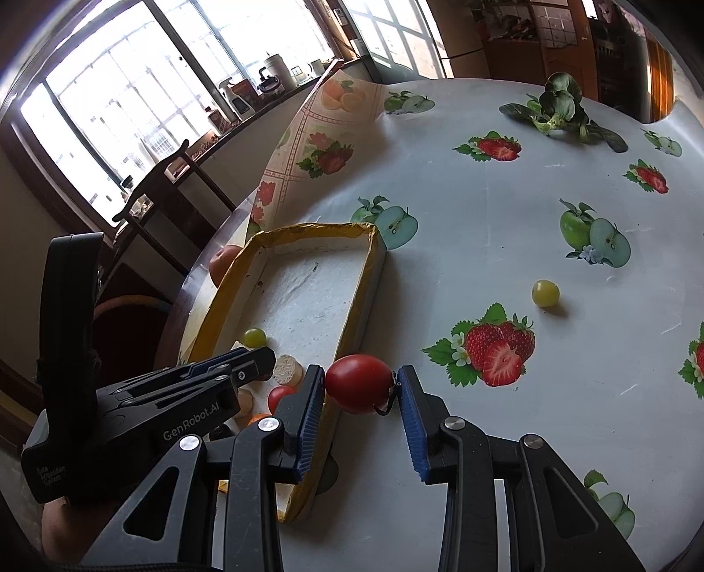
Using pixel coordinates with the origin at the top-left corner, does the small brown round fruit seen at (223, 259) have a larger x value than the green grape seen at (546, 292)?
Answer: No.
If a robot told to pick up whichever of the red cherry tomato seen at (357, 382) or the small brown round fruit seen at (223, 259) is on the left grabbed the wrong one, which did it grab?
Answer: The red cherry tomato.
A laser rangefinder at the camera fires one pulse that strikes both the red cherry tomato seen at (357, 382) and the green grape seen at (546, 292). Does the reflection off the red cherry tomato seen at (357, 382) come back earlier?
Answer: Yes.
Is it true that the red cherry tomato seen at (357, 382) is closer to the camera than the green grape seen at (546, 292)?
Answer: Yes.
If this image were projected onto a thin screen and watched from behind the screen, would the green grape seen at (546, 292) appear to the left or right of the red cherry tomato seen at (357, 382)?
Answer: Left.
